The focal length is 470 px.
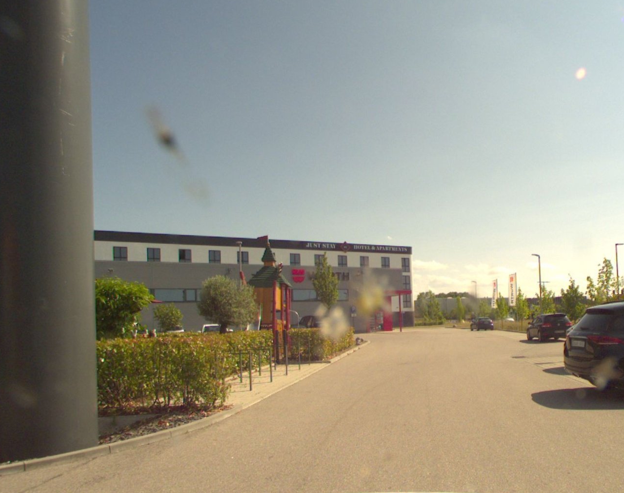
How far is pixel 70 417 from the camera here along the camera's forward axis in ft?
20.5

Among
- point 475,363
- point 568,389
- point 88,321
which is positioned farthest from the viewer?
point 475,363

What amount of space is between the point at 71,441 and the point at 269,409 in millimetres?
2676

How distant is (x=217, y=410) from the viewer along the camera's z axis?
7495 millimetres

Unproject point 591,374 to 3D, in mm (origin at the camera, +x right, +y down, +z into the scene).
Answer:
(4806, 2122, 7269)

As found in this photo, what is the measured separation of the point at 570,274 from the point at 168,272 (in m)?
34.1

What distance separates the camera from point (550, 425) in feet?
18.7

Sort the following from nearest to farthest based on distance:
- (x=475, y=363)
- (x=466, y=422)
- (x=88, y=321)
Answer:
1. (x=466, y=422)
2. (x=88, y=321)
3. (x=475, y=363)

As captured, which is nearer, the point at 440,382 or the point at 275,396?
the point at 275,396

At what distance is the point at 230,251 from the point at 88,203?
68.6 metres

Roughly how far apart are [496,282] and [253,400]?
5963 centimetres

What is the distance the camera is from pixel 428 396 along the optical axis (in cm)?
844

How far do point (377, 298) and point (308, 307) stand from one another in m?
10.3

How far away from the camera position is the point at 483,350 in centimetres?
1903

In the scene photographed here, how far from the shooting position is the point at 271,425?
651cm

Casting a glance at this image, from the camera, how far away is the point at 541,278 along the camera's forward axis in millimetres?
33162

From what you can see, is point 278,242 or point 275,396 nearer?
point 275,396

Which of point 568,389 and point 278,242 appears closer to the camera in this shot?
point 568,389

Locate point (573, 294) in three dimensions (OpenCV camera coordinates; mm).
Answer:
(22251, 3774, 36978)

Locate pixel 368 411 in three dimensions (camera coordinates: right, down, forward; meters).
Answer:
(0.89, 2.56, 7.16)

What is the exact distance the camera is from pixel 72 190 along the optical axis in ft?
22.7

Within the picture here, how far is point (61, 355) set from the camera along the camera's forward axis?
6.41 meters

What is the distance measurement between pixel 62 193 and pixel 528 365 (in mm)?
11970
